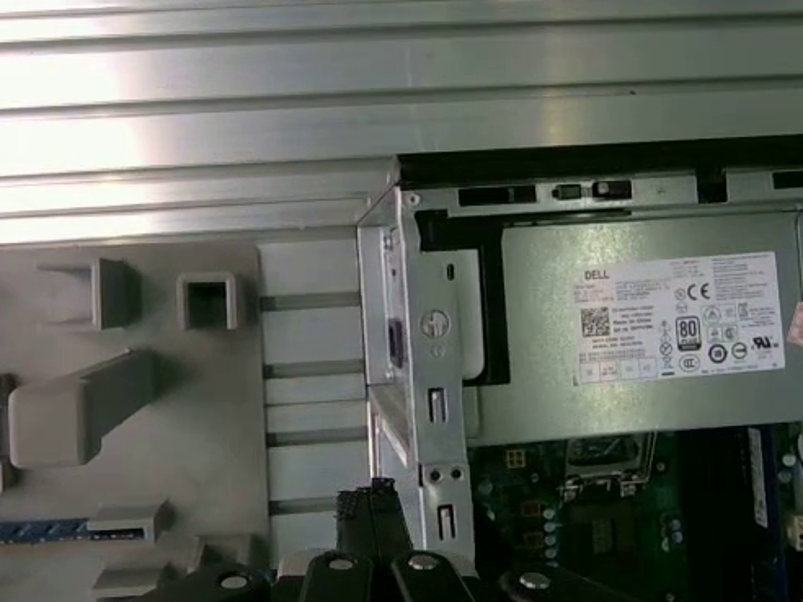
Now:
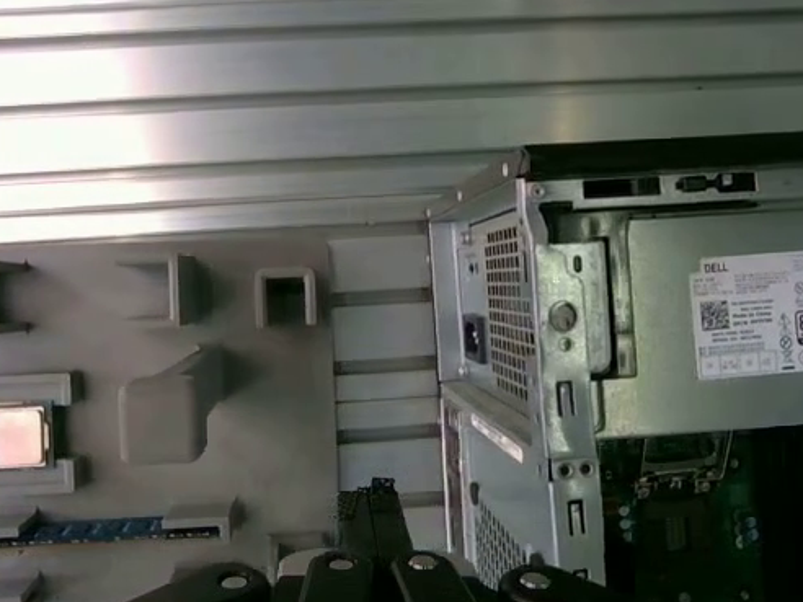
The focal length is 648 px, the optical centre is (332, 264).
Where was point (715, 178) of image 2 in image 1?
[591, 186]
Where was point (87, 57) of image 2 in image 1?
[21, 64]
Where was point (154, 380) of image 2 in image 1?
[45, 385]
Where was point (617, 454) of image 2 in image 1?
[544, 457]
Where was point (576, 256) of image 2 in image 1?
[449, 264]
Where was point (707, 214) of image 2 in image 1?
[590, 221]
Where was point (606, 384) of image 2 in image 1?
[484, 390]
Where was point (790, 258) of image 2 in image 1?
[671, 265]
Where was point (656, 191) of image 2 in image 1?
[533, 199]
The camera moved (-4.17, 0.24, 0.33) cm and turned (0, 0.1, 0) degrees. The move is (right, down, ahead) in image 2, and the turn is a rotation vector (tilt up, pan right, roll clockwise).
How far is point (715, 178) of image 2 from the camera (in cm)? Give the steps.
In image 1: (591, 186)
Lens distortion: small
Without the rotation = (591, 186) rotated by (0, -0.1, 0) degrees = (590, 186)
Shift in x = 590 - 715 = -125 px
Pixels from centre = 590 - 332 = 258 px
Depth = (focal length * move right - pixels from centre * move ahead) / shift = (648 * (-4.17) - 258 * 0.33) / (-125) = (-2702.16 - 85.14) / (-125) = -2787.3 / (-125) = 22.3 cm
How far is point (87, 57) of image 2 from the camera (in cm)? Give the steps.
In image 1: (21, 64)
Lens distortion: small
Without the rotation = (21, 64) rotated by (0, -0.1, 0) degrees = (20, 64)
Shift in x = 20 - 87 = -67 px
Pixels from centre = 20 - 332 = -312 px
Depth = (focal length * move right - pixels from centre * move ahead) / shift = (648 * (-4.17) - (-312) * 0.33) / (-67) = (-2702.16 - (-102.96)) / (-67) = -2599.2 / (-67) = 38.8 cm
